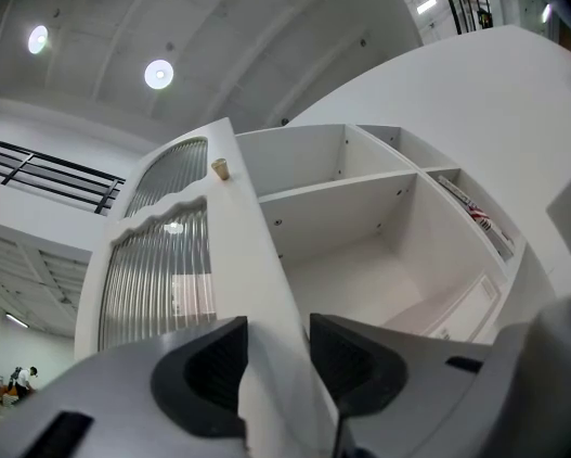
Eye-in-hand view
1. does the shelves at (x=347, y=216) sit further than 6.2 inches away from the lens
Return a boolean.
true
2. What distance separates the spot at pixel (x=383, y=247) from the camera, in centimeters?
It's roughly 47.7 centimeters from the lens.
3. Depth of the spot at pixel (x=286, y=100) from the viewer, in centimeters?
I'd say 358.2 centimeters.
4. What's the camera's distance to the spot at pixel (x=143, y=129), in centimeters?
Maybe 240.6 centimeters.
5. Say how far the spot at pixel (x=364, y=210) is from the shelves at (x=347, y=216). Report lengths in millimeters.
It comes to 50 millimeters.
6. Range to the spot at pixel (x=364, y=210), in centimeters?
Roughly 37.4 centimeters.
